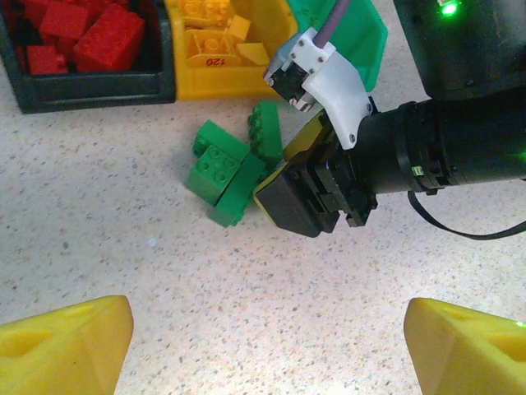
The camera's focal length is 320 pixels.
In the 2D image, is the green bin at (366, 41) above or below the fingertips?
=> The green bin at (366, 41) appears above the fingertips in the 2D image.
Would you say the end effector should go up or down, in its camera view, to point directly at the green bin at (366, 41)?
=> It's up.
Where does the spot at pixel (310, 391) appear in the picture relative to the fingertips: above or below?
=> The spot at pixel (310, 391) appears below the fingertips in the picture.
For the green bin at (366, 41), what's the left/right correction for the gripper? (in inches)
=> My estimate is 4.5 in to the right.
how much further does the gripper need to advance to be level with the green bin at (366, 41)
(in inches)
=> Still 14.0 in.
